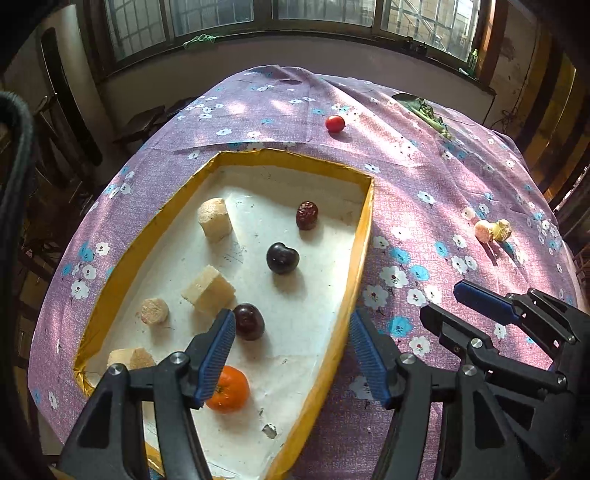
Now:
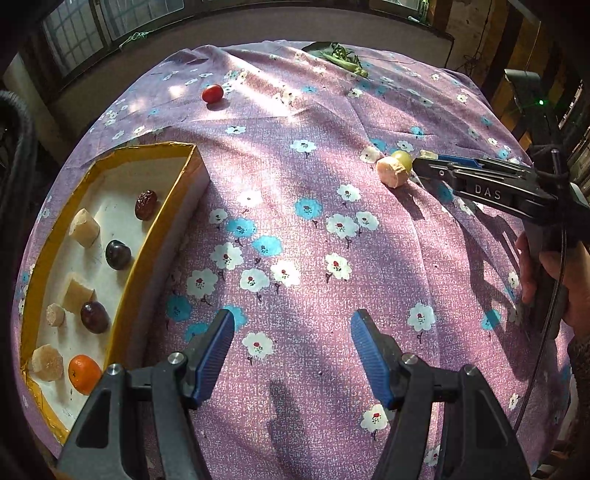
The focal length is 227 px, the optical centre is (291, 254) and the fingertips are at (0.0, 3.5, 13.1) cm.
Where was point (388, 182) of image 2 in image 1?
[481, 238]
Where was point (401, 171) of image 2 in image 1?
[492, 234]
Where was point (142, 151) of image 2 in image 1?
[305, 161]
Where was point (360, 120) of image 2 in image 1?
[454, 182]
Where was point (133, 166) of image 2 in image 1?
[277, 171]
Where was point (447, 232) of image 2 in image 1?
[510, 277]
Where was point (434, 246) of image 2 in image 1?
[505, 284]
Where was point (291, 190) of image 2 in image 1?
[430, 233]
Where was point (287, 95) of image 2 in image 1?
[406, 148]
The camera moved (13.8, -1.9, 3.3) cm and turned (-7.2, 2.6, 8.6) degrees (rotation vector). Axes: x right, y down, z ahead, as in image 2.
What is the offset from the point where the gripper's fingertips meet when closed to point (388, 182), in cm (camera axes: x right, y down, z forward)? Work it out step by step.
In image 1: (481, 238)
Lens distortion: too large to triangulate
Depth by eye ≈ 18.7 cm
Right of the camera ≈ 8.9 cm
Down from the camera ≈ -6.6 cm
From the fingertips = (right, down, depth) − fingertips = (8.9, -6.6, 18.7) − (0.0, 3.5, 13.1) = (8.9, -10.1, 5.6) cm
Between the fingers? no
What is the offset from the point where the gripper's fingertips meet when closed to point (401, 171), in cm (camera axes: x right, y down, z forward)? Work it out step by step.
In image 1: (492, 234)
Lens distortion: too large to triangulate
Depth by eye ≈ 17.1 cm
Right of the camera ≈ 9.6 cm
Down from the camera ≈ -7.1 cm
From the fingertips = (right, down, depth) − fingertips = (9.6, -7.1, 17.1) − (0.0, 3.5, 13.1) = (9.6, -10.6, 4.0) cm
Between the fingers? no
